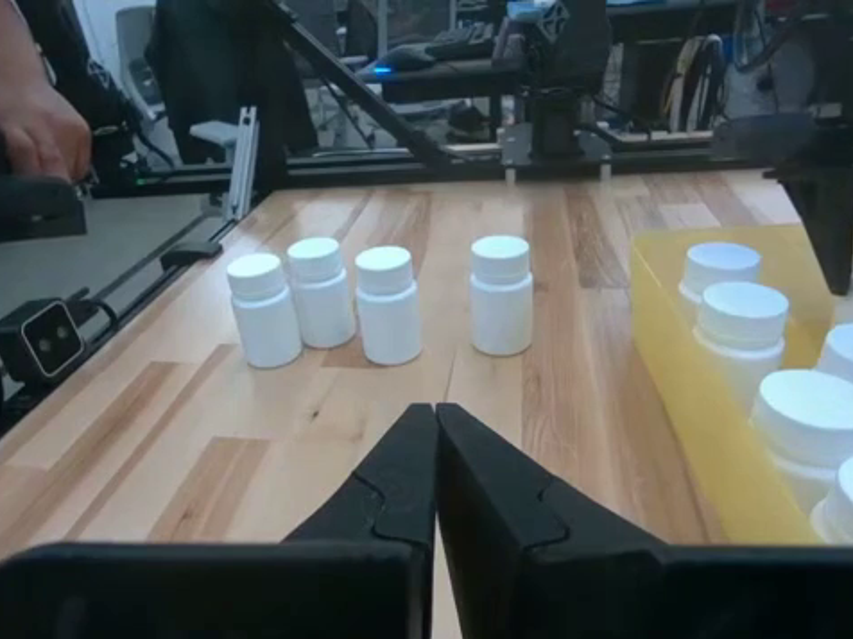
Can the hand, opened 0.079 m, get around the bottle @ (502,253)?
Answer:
Yes
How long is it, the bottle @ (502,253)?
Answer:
Roughly 0.077 m.
